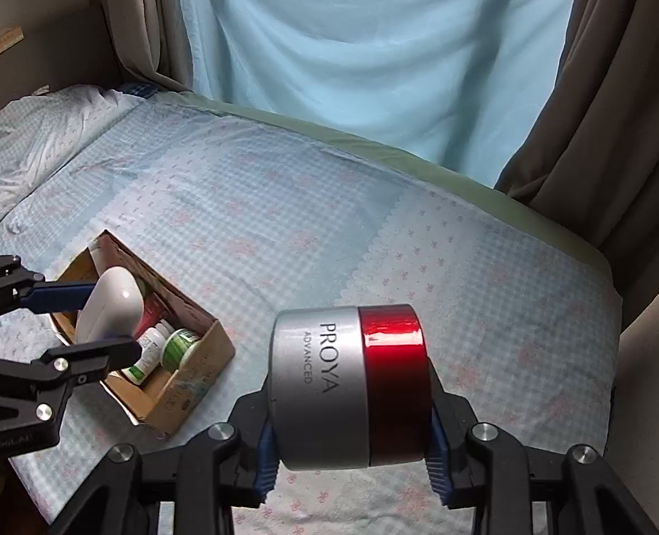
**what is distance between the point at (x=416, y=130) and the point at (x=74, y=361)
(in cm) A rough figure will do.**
About 100 centimeters apart.

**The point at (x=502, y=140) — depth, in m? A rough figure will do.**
Approximately 0.80 meters.

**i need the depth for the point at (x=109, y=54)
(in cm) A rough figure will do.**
About 101 centimeters from the camera.

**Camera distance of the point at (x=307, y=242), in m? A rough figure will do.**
It's roughly 0.61 meters from the lens.

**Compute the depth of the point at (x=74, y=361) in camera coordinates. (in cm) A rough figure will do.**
About 12 centimeters from the camera.

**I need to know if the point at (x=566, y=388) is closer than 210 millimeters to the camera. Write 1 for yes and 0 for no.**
0

